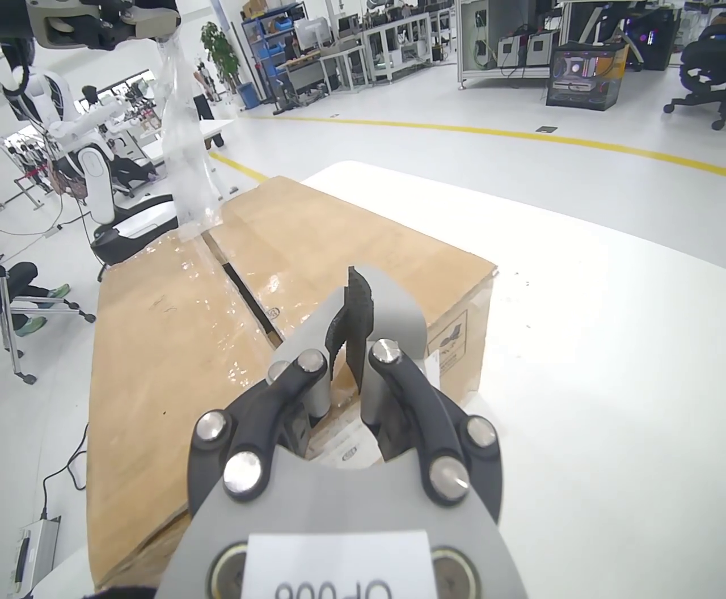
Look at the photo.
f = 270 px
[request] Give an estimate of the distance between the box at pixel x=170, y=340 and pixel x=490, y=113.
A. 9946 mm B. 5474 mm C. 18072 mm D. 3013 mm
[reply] D
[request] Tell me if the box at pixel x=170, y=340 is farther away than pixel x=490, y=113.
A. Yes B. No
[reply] B
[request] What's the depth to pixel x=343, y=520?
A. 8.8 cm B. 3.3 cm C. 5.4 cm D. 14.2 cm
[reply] C
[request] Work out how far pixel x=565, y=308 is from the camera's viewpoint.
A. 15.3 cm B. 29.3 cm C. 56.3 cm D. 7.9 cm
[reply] B
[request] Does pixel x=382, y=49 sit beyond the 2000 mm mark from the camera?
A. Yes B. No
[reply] A
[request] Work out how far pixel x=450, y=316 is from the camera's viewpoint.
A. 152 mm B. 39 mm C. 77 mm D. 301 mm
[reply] A
